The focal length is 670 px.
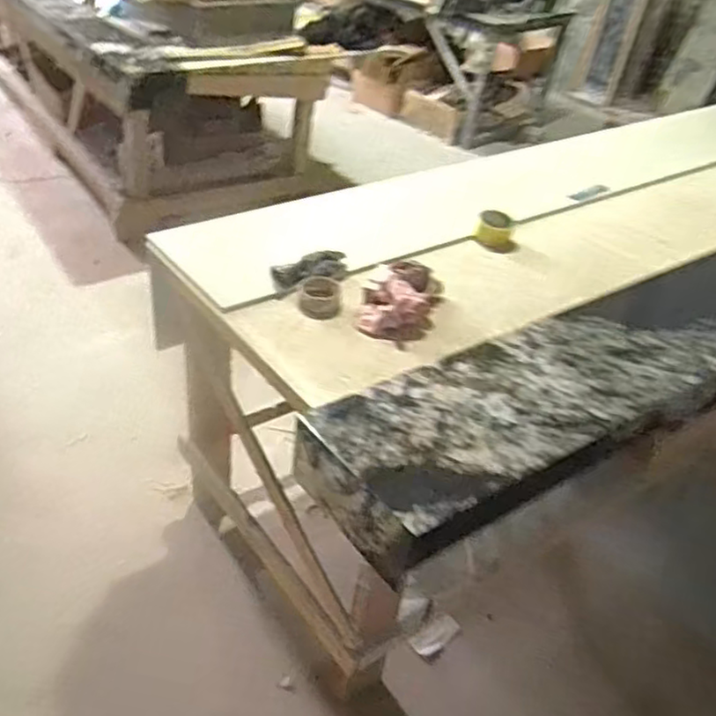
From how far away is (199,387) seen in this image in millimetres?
1599

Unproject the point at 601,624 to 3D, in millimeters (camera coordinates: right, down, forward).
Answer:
(620, 689, 1780)

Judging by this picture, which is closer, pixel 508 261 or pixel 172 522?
pixel 508 261

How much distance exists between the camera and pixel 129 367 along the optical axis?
2224 millimetres

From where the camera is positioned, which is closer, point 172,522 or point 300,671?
point 300,671

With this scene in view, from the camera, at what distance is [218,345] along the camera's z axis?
5.141ft

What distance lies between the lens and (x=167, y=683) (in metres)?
1.432

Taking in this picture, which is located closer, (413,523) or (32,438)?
(413,523)

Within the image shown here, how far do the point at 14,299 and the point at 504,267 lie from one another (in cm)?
196.7

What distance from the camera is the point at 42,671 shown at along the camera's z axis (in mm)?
1446

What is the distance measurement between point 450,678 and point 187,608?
63.9 cm

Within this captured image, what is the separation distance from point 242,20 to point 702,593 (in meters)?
2.429

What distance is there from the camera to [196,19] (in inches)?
99.77

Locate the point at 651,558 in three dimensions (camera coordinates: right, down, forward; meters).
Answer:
(0.743, 0.518, 1.797)

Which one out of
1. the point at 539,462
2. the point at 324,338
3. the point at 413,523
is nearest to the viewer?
the point at 413,523

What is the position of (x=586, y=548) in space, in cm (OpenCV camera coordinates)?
(59.0, 50.1, 182.0)

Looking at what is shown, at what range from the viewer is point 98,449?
195.5 centimetres

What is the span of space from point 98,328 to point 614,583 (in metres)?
1.858

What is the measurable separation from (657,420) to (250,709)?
3.245 feet

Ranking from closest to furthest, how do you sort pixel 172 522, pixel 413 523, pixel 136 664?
pixel 413 523, pixel 136 664, pixel 172 522

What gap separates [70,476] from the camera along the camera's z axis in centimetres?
189.3

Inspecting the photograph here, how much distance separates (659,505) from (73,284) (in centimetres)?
218.5

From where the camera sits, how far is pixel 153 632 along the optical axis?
60.04 inches
